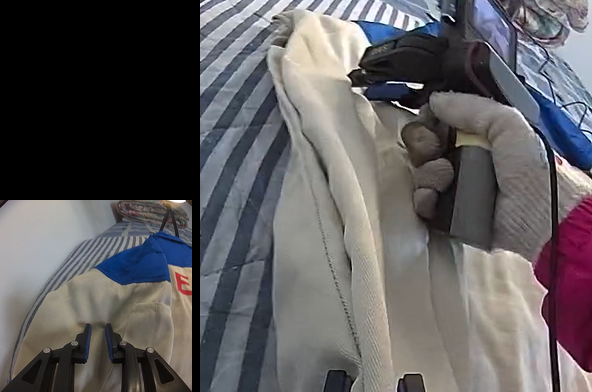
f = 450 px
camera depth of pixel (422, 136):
259 mm
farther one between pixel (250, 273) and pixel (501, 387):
Pixel (501, 387)
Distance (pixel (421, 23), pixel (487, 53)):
574 mm
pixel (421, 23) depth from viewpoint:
769 mm
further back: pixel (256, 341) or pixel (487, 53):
Pixel (487, 53)
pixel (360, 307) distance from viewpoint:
136 mm
